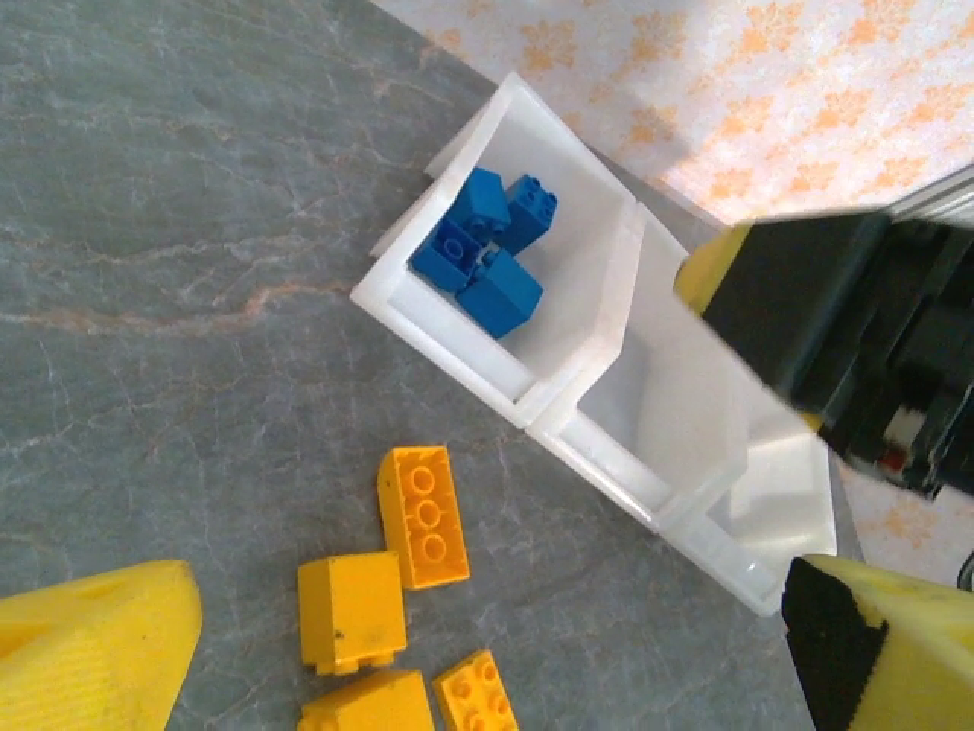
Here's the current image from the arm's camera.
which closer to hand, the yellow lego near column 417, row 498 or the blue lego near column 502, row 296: The yellow lego
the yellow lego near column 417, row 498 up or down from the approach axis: Down
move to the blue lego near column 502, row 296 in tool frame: Right by 0.9cm, down by 4.7cm, forward by 27.3cm
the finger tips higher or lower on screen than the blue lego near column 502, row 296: Lower
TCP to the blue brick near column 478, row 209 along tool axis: 30.6cm
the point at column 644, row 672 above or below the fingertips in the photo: Below
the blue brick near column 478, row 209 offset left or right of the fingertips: Left by 0.6cm
